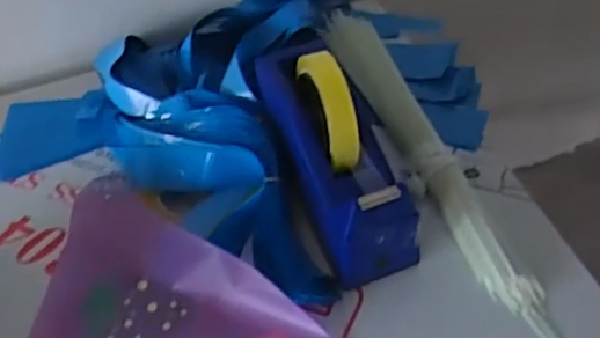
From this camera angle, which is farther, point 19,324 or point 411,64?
point 411,64

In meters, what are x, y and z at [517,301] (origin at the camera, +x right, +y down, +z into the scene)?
(0.172, 0.105, 0.565)

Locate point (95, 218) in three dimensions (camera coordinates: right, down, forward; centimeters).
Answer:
(-17.8, 4.3, 61.9)

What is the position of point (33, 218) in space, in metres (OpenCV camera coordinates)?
(-0.248, 0.046, 0.658)

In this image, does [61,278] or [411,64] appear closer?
[61,278]

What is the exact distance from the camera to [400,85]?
724mm

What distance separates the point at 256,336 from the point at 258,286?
39 millimetres

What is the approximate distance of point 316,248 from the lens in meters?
0.60

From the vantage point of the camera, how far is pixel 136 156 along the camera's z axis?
0.66 metres

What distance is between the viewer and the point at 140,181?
65.4 centimetres

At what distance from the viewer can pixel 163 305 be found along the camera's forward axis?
0.59 meters

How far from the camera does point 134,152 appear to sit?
657mm

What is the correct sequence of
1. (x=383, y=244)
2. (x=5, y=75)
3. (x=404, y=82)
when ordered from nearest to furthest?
1. (x=383, y=244)
2. (x=404, y=82)
3. (x=5, y=75)

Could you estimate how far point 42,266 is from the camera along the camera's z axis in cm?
62.4

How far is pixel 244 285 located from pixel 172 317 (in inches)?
2.68

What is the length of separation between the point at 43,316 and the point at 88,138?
0.21 meters

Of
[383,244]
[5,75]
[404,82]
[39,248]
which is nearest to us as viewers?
[383,244]

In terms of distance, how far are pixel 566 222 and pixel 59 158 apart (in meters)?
0.77

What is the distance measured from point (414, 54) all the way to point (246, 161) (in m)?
0.25

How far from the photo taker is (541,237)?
61.4cm

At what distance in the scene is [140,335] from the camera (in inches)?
22.42

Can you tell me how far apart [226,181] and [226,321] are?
129 mm

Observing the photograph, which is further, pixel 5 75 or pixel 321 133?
pixel 5 75
